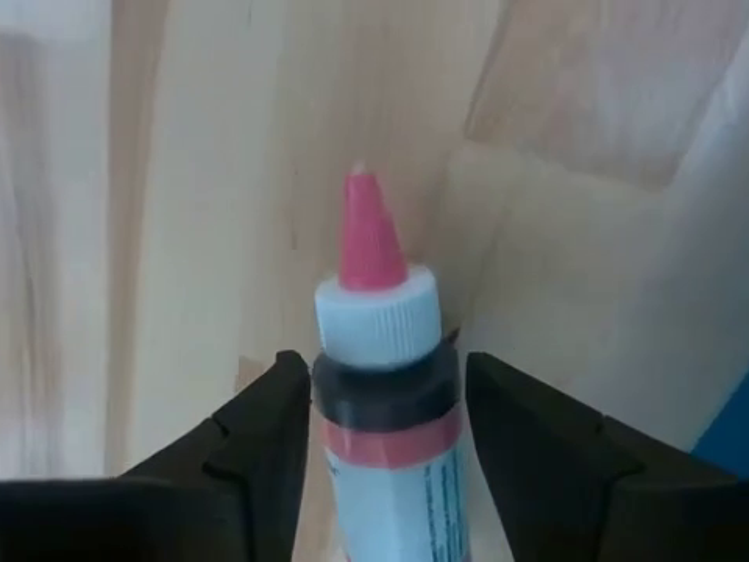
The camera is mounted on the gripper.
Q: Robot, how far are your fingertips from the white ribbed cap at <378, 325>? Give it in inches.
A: 0.6 in
